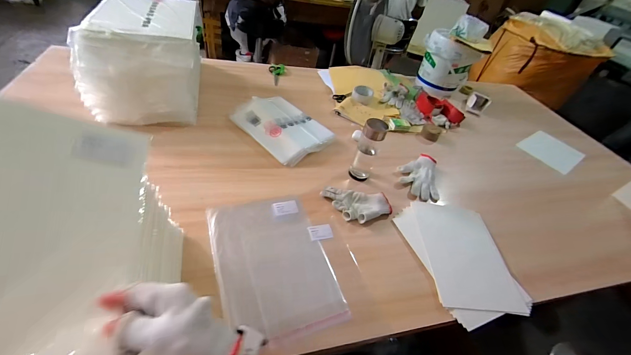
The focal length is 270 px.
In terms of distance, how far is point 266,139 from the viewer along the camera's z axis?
86.2cm

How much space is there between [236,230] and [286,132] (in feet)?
1.250

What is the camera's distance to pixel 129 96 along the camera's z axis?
771 mm

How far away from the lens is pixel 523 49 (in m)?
1.774

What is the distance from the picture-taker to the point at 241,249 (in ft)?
1.968

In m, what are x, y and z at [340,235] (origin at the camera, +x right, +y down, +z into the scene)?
(0.063, 0.147, 0.679)

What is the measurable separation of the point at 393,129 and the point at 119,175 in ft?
2.928

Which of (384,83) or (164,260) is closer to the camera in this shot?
(164,260)

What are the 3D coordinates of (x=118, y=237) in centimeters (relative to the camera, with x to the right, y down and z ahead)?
(-25.8, 7.9, 35.4)

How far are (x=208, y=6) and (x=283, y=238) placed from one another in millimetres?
2348

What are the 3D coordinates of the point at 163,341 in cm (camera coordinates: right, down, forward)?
(-13.9, 14.9, 24.6)

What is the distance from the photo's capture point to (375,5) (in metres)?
1.343

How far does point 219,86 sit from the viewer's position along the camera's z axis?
42.52 inches

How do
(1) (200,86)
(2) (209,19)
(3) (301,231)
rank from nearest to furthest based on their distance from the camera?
(3) (301,231) < (1) (200,86) < (2) (209,19)

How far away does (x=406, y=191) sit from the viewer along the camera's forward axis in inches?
32.30

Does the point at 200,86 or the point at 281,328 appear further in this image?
the point at 200,86

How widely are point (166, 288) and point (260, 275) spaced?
1.023 ft

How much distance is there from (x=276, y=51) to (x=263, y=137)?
5.331ft

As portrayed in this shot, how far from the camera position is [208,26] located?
2.310 meters

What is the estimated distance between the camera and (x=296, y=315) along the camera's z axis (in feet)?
1.724

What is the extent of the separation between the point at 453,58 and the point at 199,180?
115.7cm

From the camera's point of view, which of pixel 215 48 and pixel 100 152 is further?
pixel 215 48

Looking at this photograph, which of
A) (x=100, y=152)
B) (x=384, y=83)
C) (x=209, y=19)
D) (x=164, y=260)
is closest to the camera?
(x=100, y=152)
